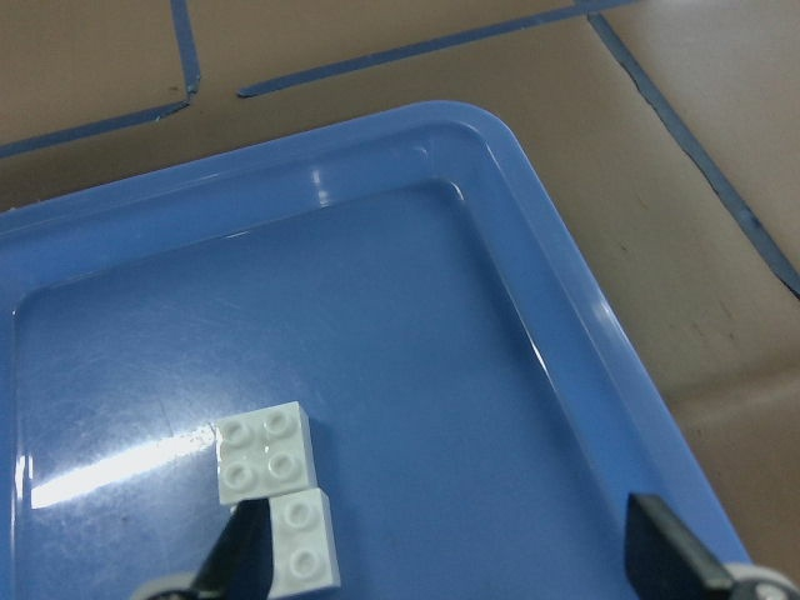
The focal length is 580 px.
(1) How far do the fingertips need to slide left or right to match up with the blue tray at (379, 269)? Say it as you would aloud.
Solution: Two centimetres left.
(2) Let me know the depth of the blue tray at (379, 269). Say it as you would aloud.
Solution: Twenty-seven centimetres.
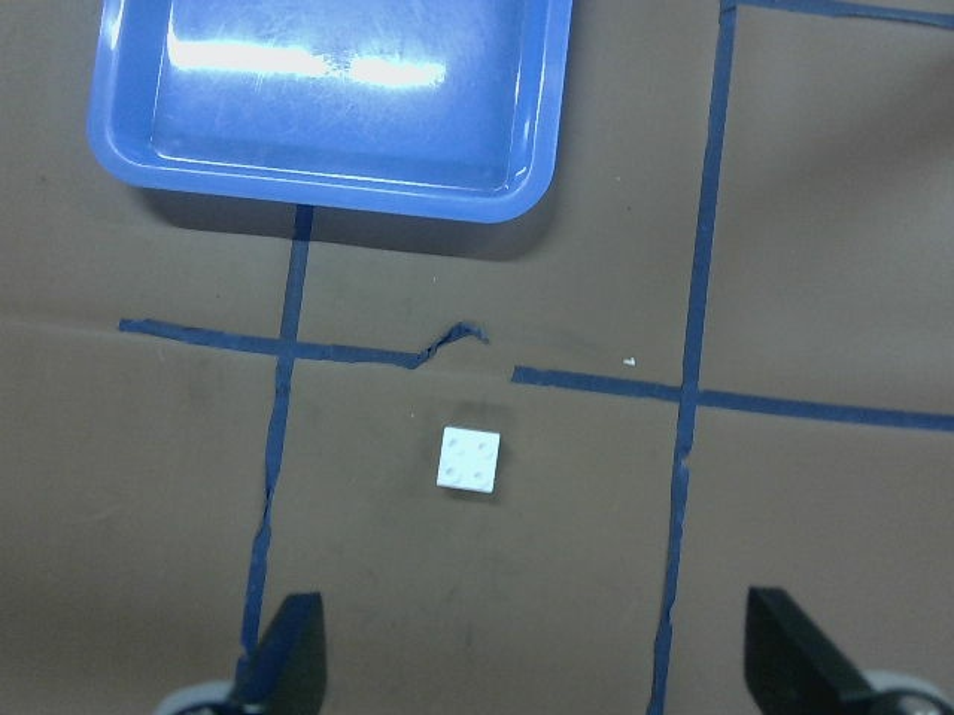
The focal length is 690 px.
(3) How far do the fingertips need to slide left or right to match up with the blue tray at (415, 107)? Say it as you would aloud.
Solution: Five centimetres left.
(4) Let me know the depth of the blue tray at (415, 107). Say it as you would aloud.
Solution: Forty-two centimetres.
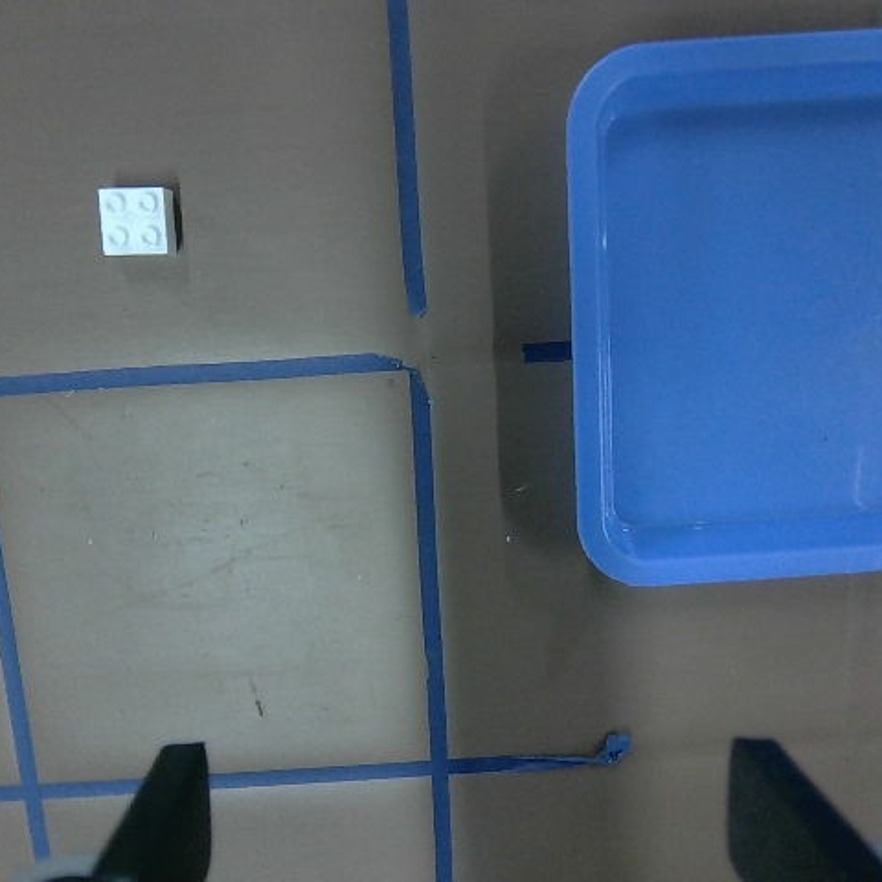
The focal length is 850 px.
(5) How far do the fingertips need to slide left or right to match up with the blue tray at (780, 193)? Say it as you would aloud.
Solution: Eighteen centimetres right.
(6) Let me know the depth of the blue tray at (780, 193). Say it as you would aloud.
Solution: Forty-four centimetres.
